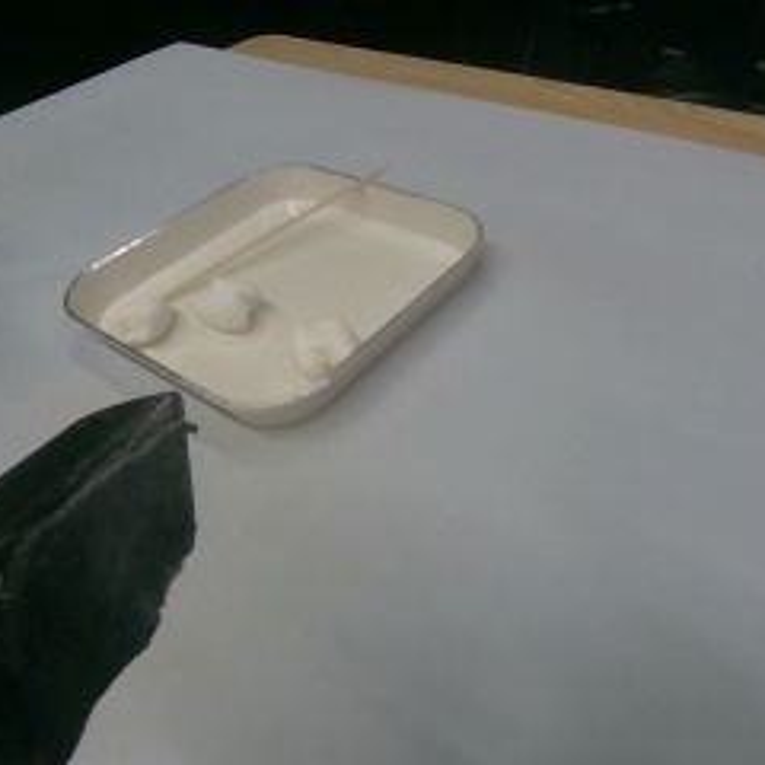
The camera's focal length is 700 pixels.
- As seen in the photo, which lies farther from the camera: the white marshmallow at (323, 342) or the wooden skewer?
- the wooden skewer
- Give your best guess for how wide the white marshmallow at (323, 342) is. [millimeters] Roughly is fine.
- 24 mm
- Judging from the image, how far is the wooden skewer at (272, 231) from the white marshmallow at (323, 342)? [millimeters] Roughly is fine.
- 115 mm
